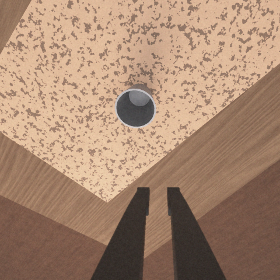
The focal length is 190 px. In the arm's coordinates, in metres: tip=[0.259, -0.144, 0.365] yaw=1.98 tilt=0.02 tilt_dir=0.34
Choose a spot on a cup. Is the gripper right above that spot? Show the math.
Cup: pixel (136, 106)
Going straight down, the gripper lands at: (158, 92)
Error right in the picture ≈ -0.046 m
Error up in the picture ≈ -0.028 m
Picture right, in the arm's axes = (cos(yaw), sin(yaw)) = (cos(1.98), sin(1.98)) = (-0.398, 0.917)
Picture up, in the arm's axes = (-sin(yaw), cos(yaw)) = (-0.917, -0.398)
Move = error right × picture right + error up × picture up = -0.046 × (-0.398, 0.917) + (-0.028) × (-0.917, -0.398) = (0.044, -0.031) m
Target = tip + move = (0.259, -0.144) + (0.044, -0.031) = (0.303, -0.175) m
Length of the move = √(0.044² + (-0.031)²) = 0.054 m
Lined up (within 0.02 m)? 0.054 ≥ 0.02, so no
